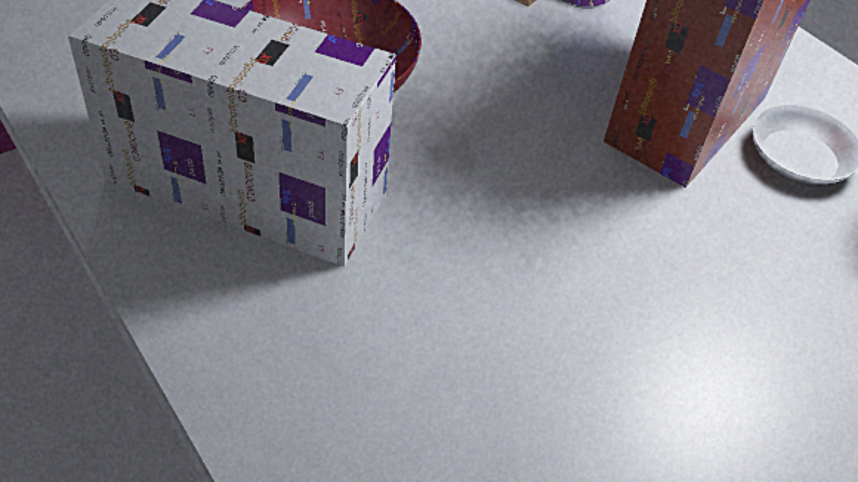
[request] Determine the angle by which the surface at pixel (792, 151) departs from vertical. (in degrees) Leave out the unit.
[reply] 90
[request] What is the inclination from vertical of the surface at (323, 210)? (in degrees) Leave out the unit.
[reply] 0
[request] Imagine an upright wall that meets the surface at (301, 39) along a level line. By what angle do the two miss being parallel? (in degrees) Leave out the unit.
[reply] 90
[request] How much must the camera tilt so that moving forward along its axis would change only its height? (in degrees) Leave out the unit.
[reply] 40
